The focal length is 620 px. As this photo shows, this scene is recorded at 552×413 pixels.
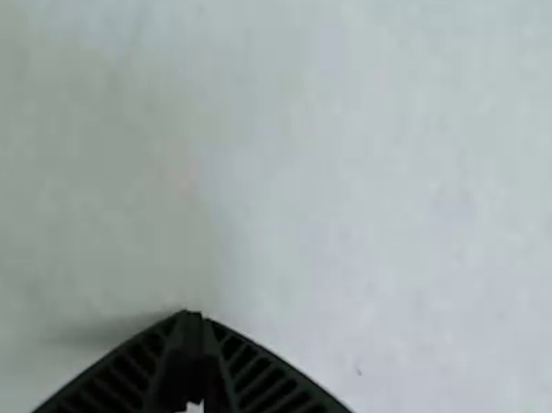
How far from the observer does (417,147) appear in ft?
0.39

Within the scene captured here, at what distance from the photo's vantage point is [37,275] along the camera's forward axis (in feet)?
0.36

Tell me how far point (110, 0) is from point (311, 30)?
0.04 metres

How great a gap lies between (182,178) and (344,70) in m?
0.04

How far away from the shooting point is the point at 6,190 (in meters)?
0.11

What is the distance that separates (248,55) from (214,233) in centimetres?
3.3

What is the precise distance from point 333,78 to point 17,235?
0.06 m

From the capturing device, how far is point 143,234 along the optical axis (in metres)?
0.11

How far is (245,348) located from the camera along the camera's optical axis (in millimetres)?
110

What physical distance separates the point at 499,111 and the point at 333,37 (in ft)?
0.11

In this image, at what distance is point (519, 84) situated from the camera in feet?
0.39

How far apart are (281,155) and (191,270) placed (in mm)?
27

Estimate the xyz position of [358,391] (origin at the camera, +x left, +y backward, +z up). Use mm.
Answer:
(-16, -123, -37)

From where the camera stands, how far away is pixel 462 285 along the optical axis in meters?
0.12

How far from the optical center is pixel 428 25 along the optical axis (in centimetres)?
11.6

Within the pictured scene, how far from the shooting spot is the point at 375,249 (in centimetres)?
12.0

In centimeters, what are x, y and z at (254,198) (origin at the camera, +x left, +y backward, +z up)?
(0.4, -11.5, 0.1)

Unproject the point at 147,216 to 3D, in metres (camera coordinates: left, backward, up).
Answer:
(0.024, -0.113, -0.002)
